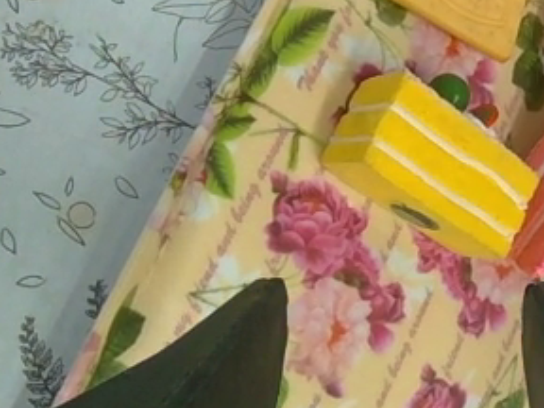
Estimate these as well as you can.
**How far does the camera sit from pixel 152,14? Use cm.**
23.8 centimeters

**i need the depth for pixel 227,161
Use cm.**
24.6 centimeters

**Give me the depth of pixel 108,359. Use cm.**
23.5 centimeters

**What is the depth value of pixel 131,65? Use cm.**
23.7 centimeters

